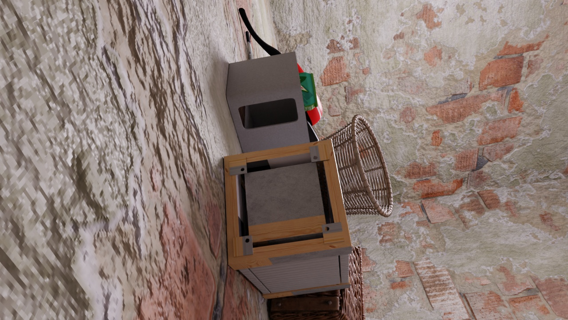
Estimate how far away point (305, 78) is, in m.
1.004
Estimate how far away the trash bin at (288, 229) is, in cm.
60.1
